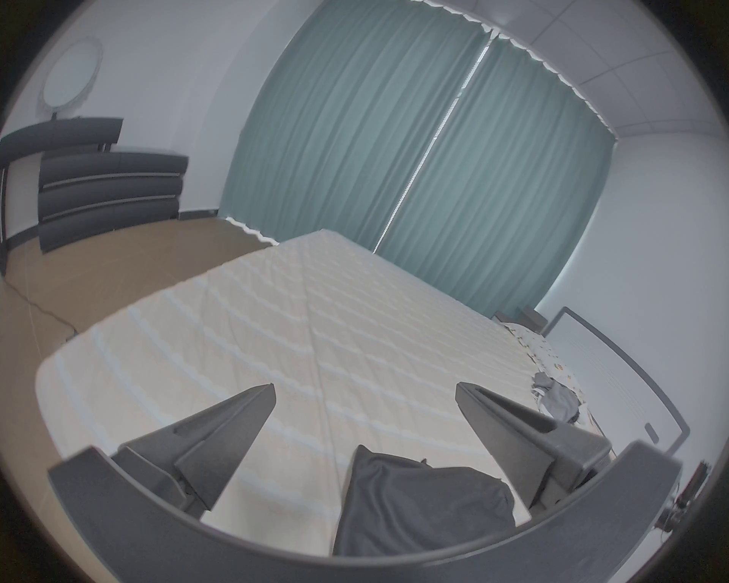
Q1. Estimate the distance that separates the spot at [285, 396] and the spot at [279, 215]. Use m.
A1. around 1.77 metres

Q2. Camera distance of the spot at [279, 215] in m?
A2. around 1.66 metres

Q3. Find the distance between the spot at [479, 309] and the camera. Use m.
A3. around 1.73 metres

